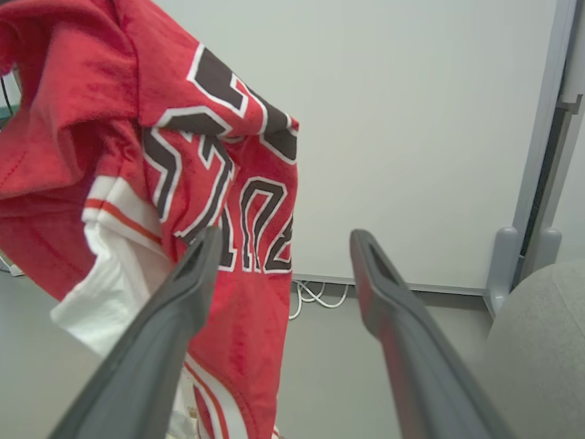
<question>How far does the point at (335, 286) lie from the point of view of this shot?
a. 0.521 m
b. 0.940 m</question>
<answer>b</answer>
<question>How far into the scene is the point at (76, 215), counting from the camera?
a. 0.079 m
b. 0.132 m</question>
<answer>b</answer>
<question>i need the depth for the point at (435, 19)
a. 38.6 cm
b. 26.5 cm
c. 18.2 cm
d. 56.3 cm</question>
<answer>d</answer>
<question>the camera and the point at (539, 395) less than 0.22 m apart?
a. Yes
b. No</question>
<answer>b</answer>
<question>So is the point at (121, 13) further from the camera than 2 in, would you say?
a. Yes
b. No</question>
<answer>a</answer>
